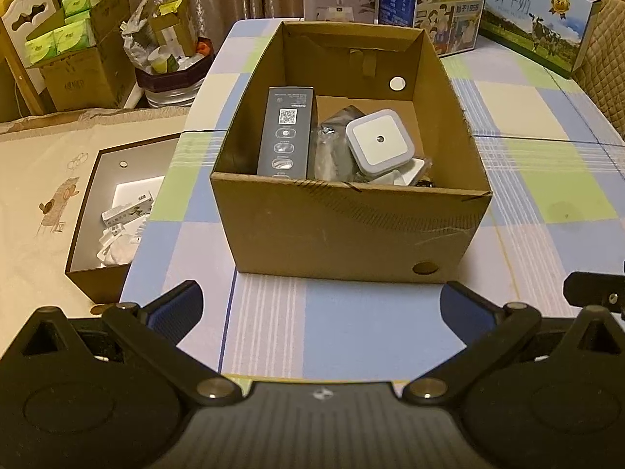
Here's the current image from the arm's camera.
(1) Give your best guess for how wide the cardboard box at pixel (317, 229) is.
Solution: Approximately 21.6 cm
